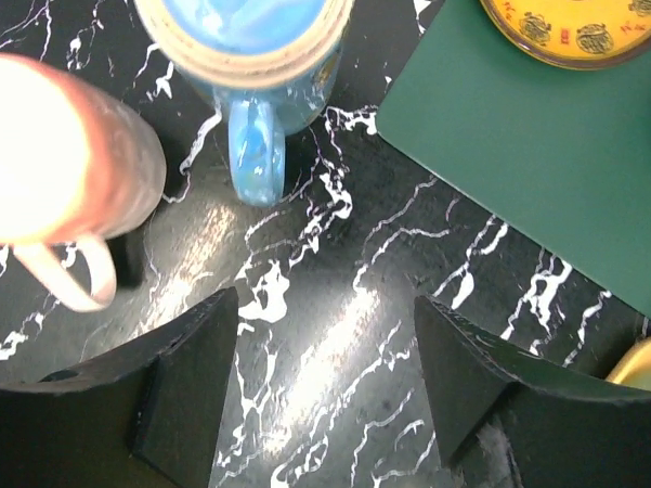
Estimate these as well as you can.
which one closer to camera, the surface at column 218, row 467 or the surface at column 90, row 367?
the surface at column 90, row 367
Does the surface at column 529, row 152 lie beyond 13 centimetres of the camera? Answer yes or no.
yes
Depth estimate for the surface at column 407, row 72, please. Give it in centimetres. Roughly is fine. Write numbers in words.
twenty-seven centimetres
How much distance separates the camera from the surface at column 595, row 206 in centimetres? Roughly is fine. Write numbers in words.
twenty-eight centimetres
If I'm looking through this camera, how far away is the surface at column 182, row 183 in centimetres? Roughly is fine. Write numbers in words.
twenty-seven centimetres
